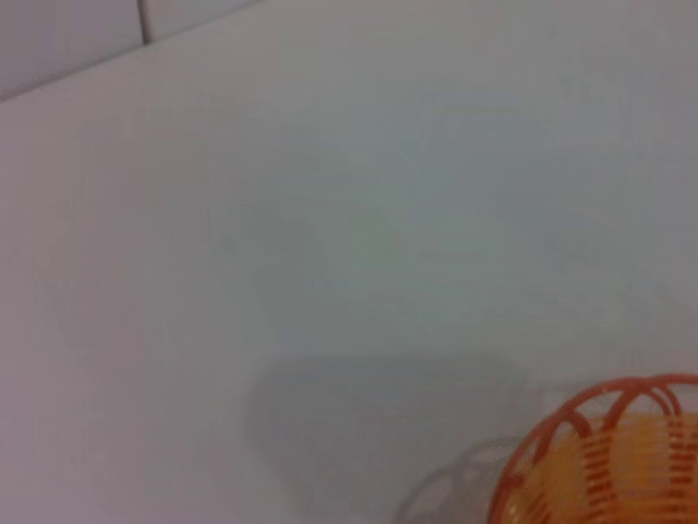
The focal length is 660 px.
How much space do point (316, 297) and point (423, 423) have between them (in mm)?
68

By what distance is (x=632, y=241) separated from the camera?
0.308 metres

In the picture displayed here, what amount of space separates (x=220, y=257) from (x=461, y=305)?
105 mm

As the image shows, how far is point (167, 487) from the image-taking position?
0.745 feet

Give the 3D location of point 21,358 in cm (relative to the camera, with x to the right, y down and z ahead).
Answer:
(-12.0, 3.5, 25.2)

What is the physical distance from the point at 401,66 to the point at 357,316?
170mm

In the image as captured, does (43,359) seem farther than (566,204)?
No

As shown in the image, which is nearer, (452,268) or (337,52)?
(452,268)

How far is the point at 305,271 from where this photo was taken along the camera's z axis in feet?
0.932

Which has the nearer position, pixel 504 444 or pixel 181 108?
pixel 504 444

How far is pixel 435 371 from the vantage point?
260 mm

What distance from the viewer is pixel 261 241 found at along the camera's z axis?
0.292 metres

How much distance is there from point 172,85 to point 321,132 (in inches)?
3.24

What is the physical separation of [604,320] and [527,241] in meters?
0.048

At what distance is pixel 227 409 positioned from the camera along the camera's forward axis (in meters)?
0.245

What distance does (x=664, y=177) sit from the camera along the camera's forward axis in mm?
336

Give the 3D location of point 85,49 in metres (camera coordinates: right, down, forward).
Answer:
(-0.128, -0.107, 0.334)

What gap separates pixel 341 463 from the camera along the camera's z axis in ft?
0.773

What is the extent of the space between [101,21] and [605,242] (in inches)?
10.36

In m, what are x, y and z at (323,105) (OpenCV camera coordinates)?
(-0.010, -0.084, 0.350)

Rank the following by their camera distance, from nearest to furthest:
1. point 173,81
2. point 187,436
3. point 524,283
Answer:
point 187,436 < point 524,283 < point 173,81

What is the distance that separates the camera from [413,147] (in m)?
0.336

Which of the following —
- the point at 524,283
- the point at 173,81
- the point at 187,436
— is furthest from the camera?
the point at 173,81
